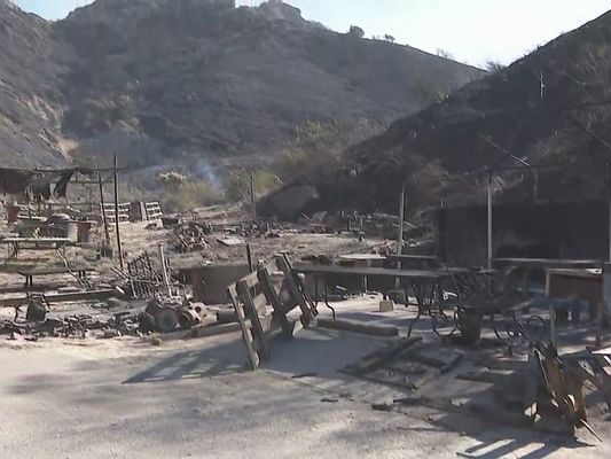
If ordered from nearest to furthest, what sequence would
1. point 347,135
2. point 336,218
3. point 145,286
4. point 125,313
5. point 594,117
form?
point 125,313
point 145,286
point 594,117
point 336,218
point 347,135

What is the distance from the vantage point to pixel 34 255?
20850mm

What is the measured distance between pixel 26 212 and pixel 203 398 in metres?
16.5

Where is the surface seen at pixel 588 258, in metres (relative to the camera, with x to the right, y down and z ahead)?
(4.22, 0.44, 11.81)

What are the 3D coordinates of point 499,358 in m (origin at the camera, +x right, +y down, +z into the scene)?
(1.86, 1.24, 7.59)

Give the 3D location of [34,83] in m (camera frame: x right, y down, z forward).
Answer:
(-25.30, -13.67, 73.15)

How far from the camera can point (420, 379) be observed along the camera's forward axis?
7234mm

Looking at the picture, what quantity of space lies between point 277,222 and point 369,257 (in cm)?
1840

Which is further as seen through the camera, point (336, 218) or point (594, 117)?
point (336, 218)

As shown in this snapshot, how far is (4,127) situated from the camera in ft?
190

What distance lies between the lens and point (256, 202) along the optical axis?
3531 cm

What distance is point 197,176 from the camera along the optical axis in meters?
57.3

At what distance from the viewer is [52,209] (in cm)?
2456

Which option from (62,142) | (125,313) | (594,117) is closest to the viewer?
(125,313)

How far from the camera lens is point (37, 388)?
7.29m

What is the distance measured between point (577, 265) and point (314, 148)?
1286 inches

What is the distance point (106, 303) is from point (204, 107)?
58591mm

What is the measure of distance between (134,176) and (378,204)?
2914 centimetres

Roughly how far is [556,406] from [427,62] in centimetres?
7526

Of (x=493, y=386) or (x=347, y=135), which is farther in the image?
(x=347, y=135)

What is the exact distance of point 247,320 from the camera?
28.8 feet

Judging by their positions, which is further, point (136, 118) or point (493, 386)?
point (136, 118)

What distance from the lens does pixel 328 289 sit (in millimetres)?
13602
